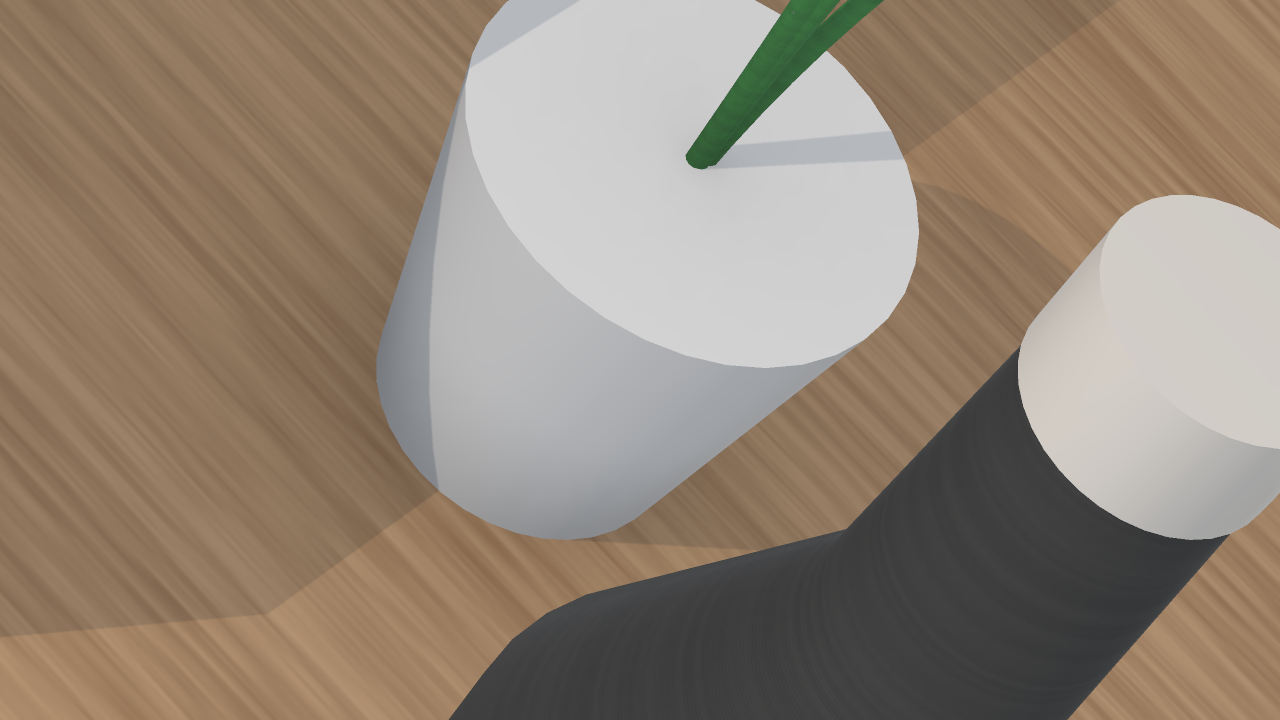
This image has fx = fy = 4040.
Q1. Who's farther from the camera here, the surface at column 302, row 554 or the surface at column 700, row 709?
A1. The surface at column 302, row 554.

Q2. Is the surface at column 459, row 167 more remote from the camera than the surface at column 953, row 446?
A2. Yes.

Q3. Along the viewing direction, how far away is the surface at column 762, row 254, in cm? Round it.
A3. 69 centimetres.

Q4. How much is the distance from the surface at column 786, row 355 to the surface at column 559, row 118, in cm? Round it.
A4. 6 centimetres.

